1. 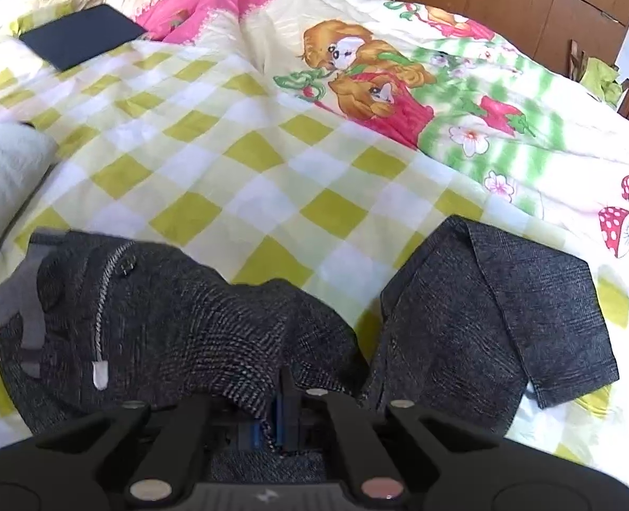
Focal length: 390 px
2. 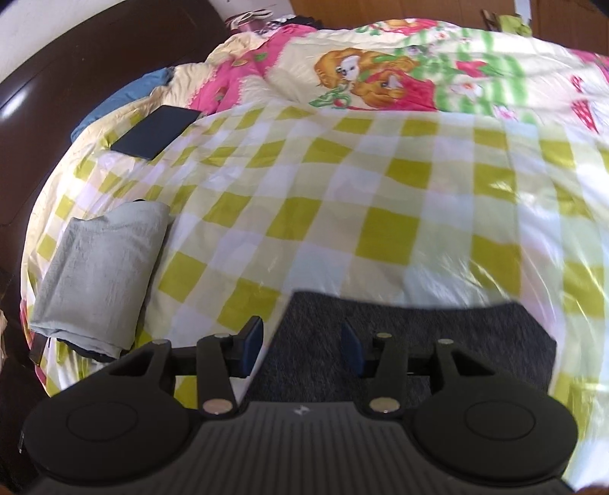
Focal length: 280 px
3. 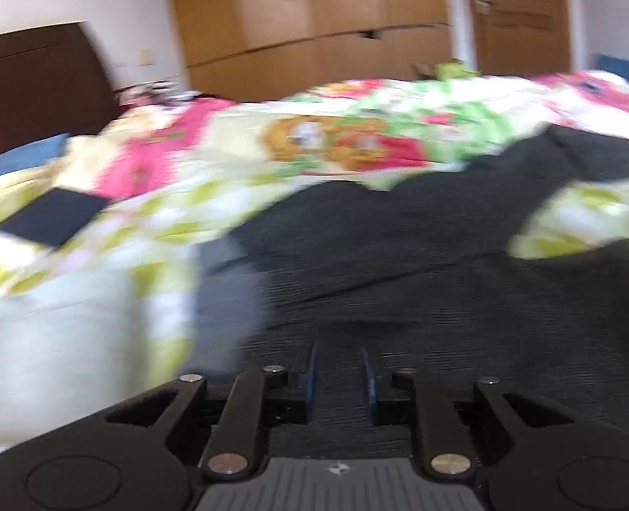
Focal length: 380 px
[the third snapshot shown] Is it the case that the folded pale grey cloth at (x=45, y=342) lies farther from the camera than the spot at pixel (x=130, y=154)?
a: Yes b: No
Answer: b
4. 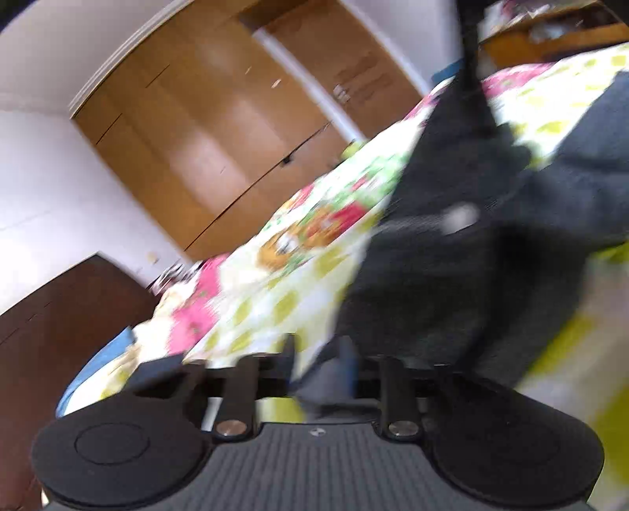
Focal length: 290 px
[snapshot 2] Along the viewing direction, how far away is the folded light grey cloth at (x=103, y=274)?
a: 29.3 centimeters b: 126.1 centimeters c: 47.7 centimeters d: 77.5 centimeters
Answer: a
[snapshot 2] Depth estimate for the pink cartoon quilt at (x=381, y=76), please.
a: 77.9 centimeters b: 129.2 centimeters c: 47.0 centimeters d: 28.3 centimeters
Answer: c
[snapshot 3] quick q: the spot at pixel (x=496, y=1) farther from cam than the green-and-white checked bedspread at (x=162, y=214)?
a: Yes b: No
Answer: a
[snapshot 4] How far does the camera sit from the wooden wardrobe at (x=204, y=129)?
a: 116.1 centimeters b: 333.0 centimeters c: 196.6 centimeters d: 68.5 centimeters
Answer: c
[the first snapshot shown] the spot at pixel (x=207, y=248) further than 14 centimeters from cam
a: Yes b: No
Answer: a
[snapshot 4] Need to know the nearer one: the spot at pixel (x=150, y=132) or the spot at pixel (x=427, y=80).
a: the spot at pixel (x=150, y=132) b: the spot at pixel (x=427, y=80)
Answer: a
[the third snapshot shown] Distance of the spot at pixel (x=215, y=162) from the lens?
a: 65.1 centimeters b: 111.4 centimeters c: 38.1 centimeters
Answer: a
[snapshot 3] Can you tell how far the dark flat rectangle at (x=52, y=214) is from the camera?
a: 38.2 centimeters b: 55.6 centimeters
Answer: b
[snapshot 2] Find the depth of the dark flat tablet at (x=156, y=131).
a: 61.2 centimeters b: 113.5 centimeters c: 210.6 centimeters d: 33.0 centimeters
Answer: a
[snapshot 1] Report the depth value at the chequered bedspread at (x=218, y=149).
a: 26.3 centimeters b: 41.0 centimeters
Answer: b
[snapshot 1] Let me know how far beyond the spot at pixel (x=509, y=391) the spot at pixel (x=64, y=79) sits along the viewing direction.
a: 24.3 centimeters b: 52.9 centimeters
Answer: a
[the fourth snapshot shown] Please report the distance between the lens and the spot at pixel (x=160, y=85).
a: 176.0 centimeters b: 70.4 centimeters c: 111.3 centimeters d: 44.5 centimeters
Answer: a
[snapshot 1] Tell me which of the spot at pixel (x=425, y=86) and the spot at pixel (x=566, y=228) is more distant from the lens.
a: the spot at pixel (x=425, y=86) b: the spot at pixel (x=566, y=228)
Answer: a
